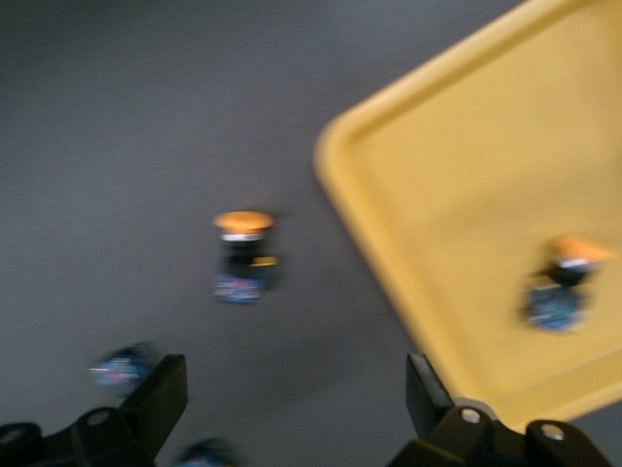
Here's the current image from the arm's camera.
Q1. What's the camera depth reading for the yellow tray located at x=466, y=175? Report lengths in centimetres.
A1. 31.4

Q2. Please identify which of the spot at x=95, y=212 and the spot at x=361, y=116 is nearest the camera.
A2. spot at x=361, y=116

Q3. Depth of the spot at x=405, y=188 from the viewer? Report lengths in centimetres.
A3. 32.0

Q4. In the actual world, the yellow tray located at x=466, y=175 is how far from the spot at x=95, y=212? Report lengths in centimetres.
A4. 33.4

